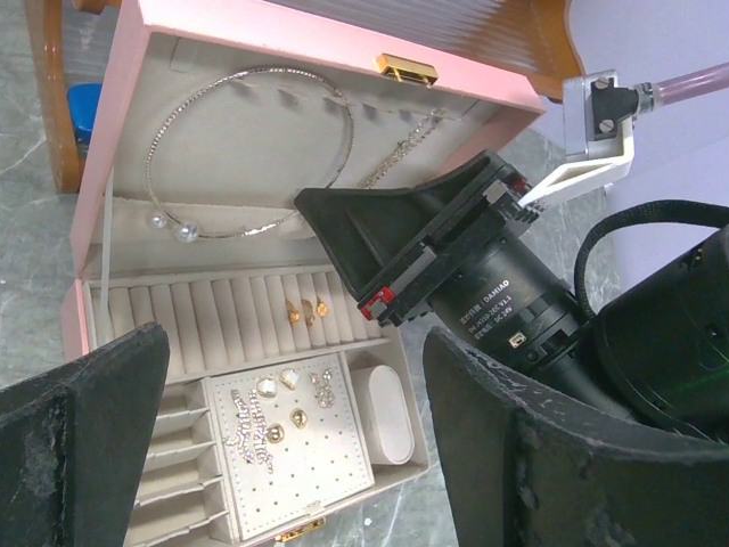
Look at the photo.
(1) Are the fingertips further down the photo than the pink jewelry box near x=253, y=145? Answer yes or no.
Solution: Yes.
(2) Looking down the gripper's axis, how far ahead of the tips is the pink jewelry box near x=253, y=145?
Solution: 0.131 m.
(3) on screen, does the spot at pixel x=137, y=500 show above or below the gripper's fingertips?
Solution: Below.
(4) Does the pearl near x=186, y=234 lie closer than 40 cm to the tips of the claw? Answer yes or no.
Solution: Yes.
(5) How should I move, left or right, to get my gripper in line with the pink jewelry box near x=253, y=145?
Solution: Left.
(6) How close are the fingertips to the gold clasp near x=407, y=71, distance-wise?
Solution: 0.129 m.
